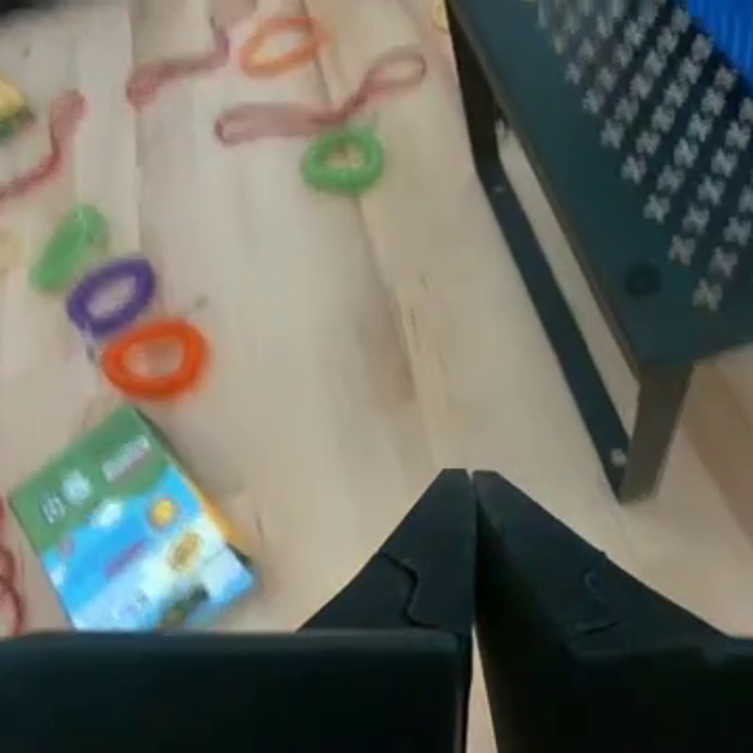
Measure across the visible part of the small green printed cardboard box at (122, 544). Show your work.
Real size ≈ 7.3 cm
Edges: (59, 593), (197, 488)
Size in pixels = √((197 − 59)² + (593 − 488)²) = 173 px
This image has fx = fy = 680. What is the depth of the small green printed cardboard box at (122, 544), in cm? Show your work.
Distance = focal length × real size ÷ size in pixels = 680 × 7.3 ÷ 173 = 28.7 cm
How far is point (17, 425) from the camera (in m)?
0.37
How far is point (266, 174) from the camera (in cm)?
42.4
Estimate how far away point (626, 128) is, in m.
0.21
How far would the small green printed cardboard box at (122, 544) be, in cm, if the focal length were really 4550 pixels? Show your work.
Distance = focal length × real size ÷ size in pixels = 4550 × 7.3 ÷ 173 = 192.0 cm
